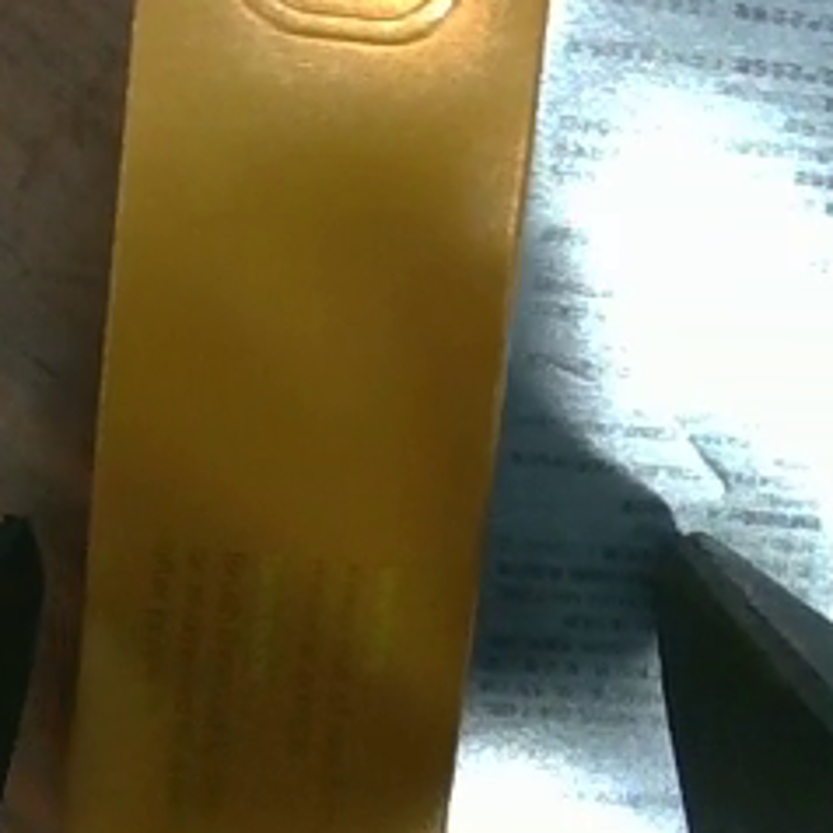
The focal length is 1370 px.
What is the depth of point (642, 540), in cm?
15.0
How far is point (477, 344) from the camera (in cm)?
13.1
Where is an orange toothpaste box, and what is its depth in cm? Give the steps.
Location: (327, 187)
Edges: (110, 306), (504, 341)
Size in the image = sqrt((504 - 110)^2 + (341 - 306)^2) = 396 px
Real size: about 3.7 cm
Depth = focal length * real size / size in the image = 1370 * 3.7 / 396 = 12.8 cm
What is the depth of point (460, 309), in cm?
13.1
